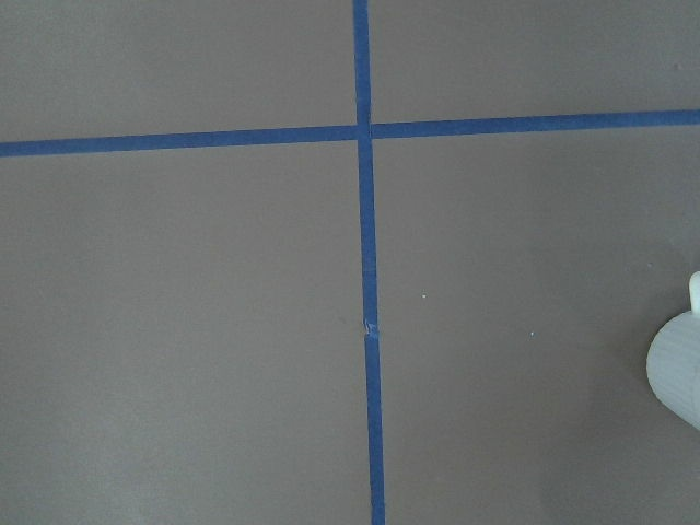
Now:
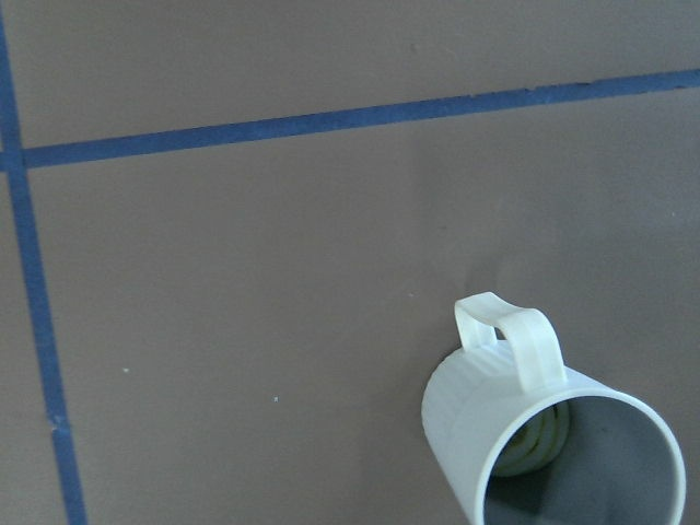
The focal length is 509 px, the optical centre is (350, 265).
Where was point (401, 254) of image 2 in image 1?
[646, 230]
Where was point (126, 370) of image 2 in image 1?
[424, 296]
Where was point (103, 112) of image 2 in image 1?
[433, 102]
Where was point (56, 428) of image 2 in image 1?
[368, 332]
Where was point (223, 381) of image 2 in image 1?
[493, 313]
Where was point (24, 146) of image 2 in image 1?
[372, 121]
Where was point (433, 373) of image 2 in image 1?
[661, 329]
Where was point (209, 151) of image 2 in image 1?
[507, 137]
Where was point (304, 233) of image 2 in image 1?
[571, 206]
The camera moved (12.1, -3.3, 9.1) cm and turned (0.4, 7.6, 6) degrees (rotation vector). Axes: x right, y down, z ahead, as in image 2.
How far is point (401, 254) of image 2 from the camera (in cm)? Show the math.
Match in image 1: (646, 230)
Lens distortion: small
Without the rotation = (646, 230) rotated by (-0.4, -7.6, -6) degrees = (557, 210)
Disparity in x = 557 − 401 = 156 px
Pixels from centre = 557 − 350 = 207 px
Depth = (focal length × move right − pixels from centre × move ahead) / disparity = (509 × 12.1 − 207 × 9.1) / 156 = (6158.9 − 1883.7) / 156 = 4275.2 / 156 = 27.4 cm
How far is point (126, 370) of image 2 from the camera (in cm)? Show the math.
Match in image 1: (424, 296)
Lens distortion: small
Without the rotation = (424, 296) rotated by (-0.4, -7.6, -6) degrees = (359, 295)
Disparity in x = 359 − 126 = 233 px
Pixels from centre = 359 − 350 = 9 px
Depth = (focal length × move right − pixels from centre × move ahead) / disparity = (509 × 12.1 − 9 × 9.1) / 233 = (6158.9 − 81.9) / 233 = 6077 / 233 = 26.1 cm
